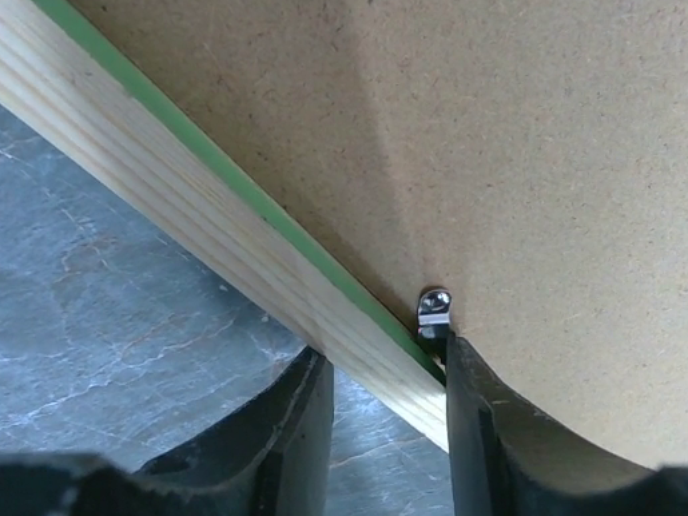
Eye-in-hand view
what depth is the spot at pixel x=396, y=169 at
(in inches)
Answer:
4.8
Straight-line distance, the spot at pixel x=452, y=86 to the spot at pixel x=234, y=189? (in inches)
Answer:
1.8
camera to the spot at pixel x=476, y=124 distance pls
(in inches)
Answer:
4.6
Of the two, the spot at pixel x=353, y=261 and the spot at pixel x=505, y=344, which one is farther back?
Answer:
spot at pixel x=505, y=344
What's the camera depth reading for the spot at pixel x=229, y=56? (in inches)
Answer:
4.1
